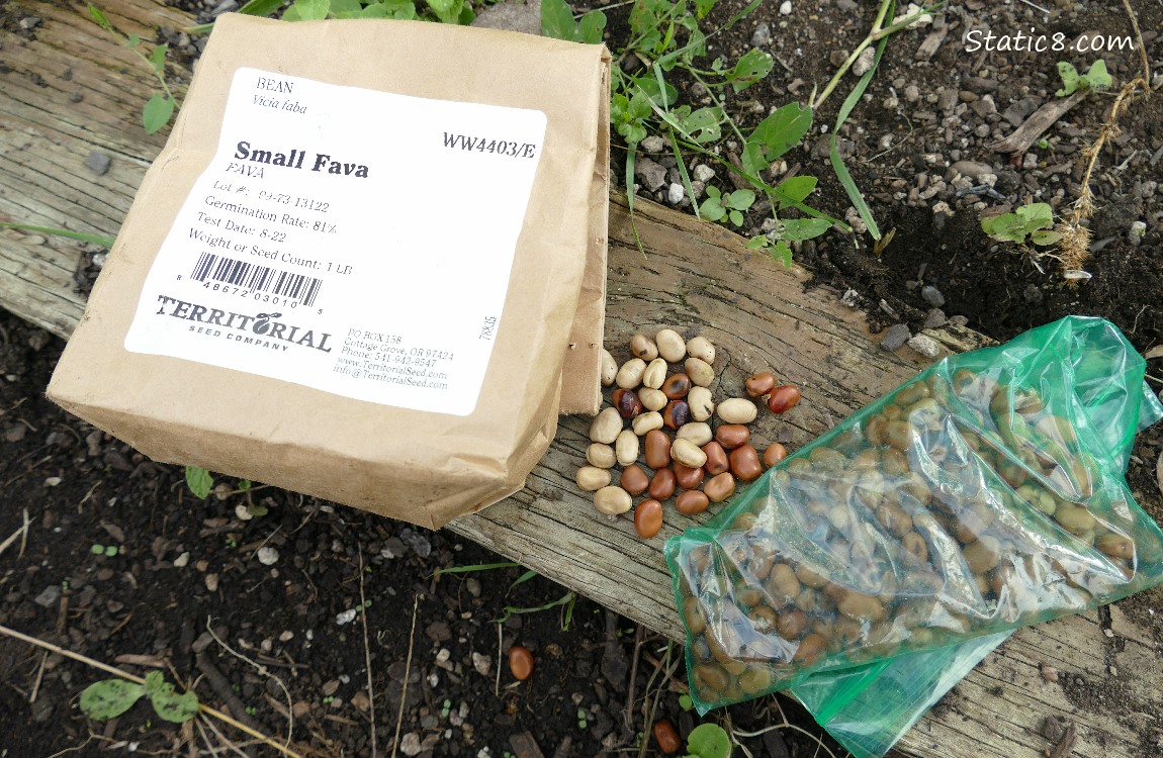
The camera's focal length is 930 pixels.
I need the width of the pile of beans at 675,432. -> 67 mm.
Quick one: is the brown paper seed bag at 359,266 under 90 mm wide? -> No.
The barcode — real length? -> 32 mm.
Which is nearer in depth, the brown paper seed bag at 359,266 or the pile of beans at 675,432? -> The brown paper seed bag.
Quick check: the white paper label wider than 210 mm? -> No.
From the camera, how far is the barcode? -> 238 mm.
